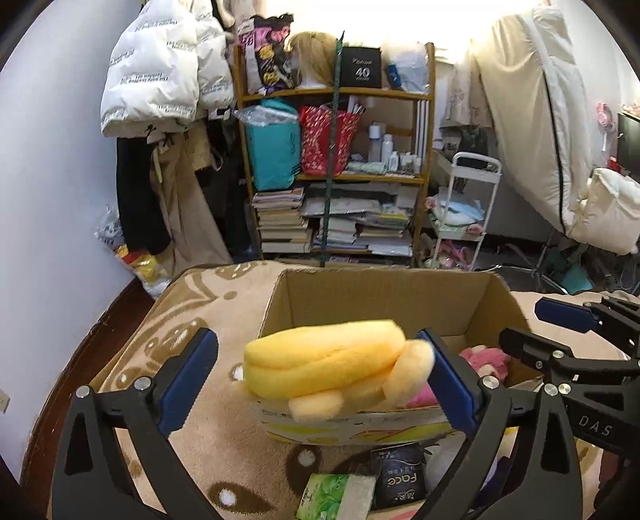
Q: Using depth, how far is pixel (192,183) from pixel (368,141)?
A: 71.6 cm
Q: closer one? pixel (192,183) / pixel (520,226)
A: pixel (192,183)
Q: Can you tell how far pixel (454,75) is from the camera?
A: 70.0 cm
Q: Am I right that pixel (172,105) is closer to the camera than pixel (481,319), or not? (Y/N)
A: N
